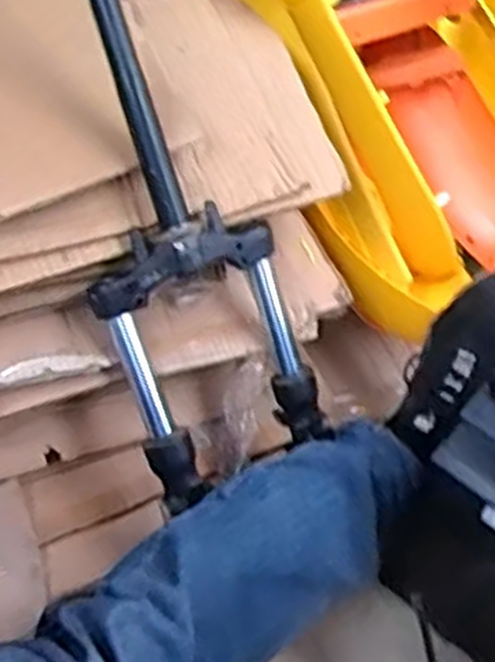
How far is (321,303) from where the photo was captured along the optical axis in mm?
835

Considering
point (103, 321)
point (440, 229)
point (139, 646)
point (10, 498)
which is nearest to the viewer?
point (139, 646)

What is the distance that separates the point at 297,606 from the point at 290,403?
7.16 inches

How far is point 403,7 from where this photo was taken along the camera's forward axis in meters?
0.93

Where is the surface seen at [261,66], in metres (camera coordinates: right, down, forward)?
(0.014, -0.266, 0.808)

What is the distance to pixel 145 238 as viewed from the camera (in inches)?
28.17

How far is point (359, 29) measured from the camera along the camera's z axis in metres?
0.93

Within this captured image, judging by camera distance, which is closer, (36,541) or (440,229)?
(36,541)

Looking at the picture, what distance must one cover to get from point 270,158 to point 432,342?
0.820 feet

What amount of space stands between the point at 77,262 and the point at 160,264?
71 mm

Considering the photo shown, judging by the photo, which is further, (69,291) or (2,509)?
(2,509)

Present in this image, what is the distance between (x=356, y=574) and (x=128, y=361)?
0.27 metres

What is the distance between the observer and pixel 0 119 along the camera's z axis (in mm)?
704

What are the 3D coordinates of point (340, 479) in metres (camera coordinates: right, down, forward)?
(0.081, 0.128, 0.746)

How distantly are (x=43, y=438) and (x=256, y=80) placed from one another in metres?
0.41

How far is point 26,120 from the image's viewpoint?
0.72 metres

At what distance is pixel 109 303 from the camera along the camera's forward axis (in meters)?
0.72

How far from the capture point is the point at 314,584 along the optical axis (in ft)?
2.37

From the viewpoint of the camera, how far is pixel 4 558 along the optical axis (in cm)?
80.8

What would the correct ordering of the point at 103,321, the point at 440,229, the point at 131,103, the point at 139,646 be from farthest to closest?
the point at 440,229 > the point at 103,321 > the point at 131,103 > the point at 139,646

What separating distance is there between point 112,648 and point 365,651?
0.34 meters

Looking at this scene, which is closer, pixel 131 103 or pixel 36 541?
pixel 131 103

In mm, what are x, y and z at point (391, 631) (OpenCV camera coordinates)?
(138, 283, 835)
